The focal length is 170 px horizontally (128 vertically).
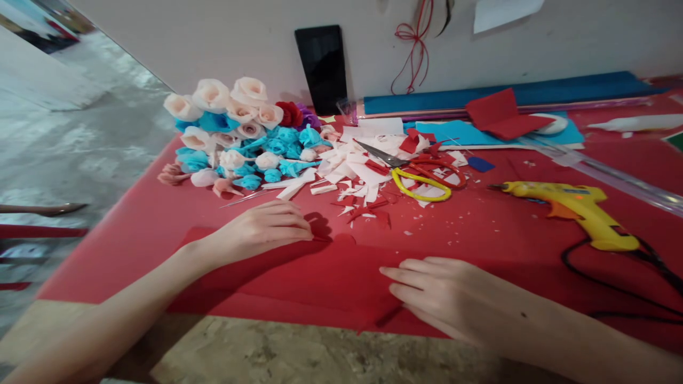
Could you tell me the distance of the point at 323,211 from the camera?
257 millimetres

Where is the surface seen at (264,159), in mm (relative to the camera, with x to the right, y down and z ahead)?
(-131, -73, 271)

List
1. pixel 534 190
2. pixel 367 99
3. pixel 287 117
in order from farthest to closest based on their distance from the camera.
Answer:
pixel 367 99 > pixel 287 117 > pixel 534 190

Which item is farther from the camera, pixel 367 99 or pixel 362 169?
pixel 367 99

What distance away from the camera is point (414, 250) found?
0.21m

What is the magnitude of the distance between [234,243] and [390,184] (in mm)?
228

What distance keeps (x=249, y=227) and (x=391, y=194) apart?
0.646 ft

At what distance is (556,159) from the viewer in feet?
0.88

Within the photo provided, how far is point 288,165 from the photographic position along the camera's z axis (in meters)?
0.28

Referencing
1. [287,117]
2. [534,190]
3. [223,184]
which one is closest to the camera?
[534,190]

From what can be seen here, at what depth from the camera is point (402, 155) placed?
11.33 inches

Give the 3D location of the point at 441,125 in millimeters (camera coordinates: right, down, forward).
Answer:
(182, -169, 316)

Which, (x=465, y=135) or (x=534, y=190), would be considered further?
(x=465, y=135)

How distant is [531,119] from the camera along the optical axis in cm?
28.1

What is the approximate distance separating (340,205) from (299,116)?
0.778 ft

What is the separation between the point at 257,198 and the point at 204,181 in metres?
0.10

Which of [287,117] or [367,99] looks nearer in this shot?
[287,117]

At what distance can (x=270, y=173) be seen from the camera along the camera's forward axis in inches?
11.06

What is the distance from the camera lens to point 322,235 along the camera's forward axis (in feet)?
0.78

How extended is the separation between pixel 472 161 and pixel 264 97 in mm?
360

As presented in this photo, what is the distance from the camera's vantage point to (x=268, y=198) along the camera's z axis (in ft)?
0.91

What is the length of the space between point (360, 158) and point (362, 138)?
7.7 cm

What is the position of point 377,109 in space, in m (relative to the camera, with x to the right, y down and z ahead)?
(0.066, -0.225, 0.340)
